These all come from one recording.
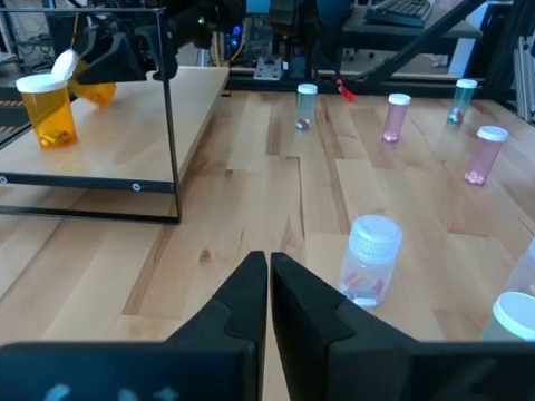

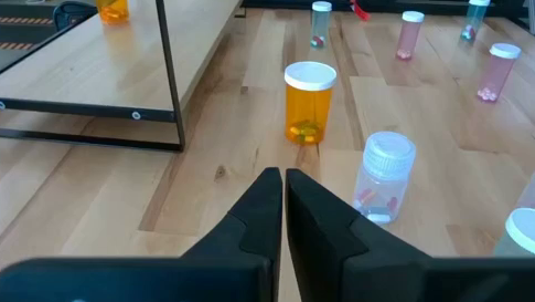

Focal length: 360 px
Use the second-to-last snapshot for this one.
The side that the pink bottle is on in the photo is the right.
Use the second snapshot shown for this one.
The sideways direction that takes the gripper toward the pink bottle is right.
